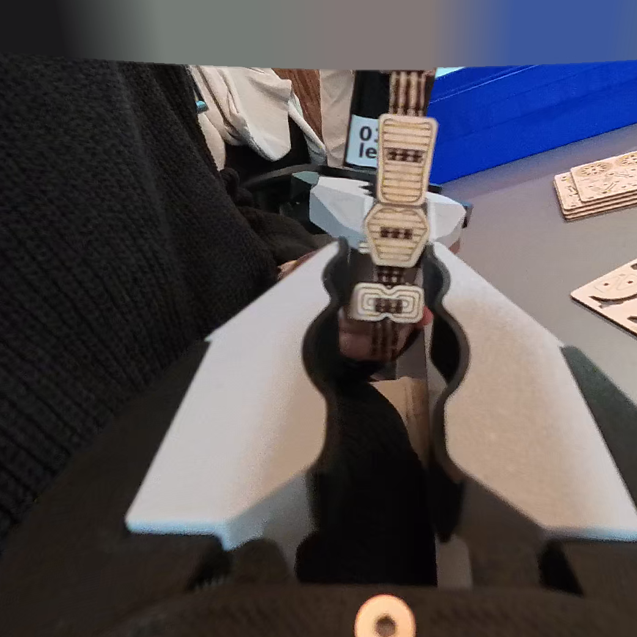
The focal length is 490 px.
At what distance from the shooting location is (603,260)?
332mm

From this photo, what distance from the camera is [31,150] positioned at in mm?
159

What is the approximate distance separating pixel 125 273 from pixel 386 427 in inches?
6.36

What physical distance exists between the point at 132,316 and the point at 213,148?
1305mm

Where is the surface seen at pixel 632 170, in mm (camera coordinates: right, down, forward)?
(284, -134, 401)

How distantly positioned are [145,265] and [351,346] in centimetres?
12.4

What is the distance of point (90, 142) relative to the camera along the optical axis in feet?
0.59

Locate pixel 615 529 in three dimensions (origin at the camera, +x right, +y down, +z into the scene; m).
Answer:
(0.038, 0.027, 0.060)

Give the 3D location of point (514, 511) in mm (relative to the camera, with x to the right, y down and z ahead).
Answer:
(26, 25, 63)

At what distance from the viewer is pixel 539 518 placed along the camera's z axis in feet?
0.20

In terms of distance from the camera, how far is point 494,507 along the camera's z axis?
66mm

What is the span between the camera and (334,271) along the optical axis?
0.391 ft

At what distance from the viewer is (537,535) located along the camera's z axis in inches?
2.42

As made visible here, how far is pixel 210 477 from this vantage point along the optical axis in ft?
0.24

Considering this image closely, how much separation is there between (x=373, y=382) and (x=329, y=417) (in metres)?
0.25

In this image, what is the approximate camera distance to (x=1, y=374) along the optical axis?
13.9 centimetres
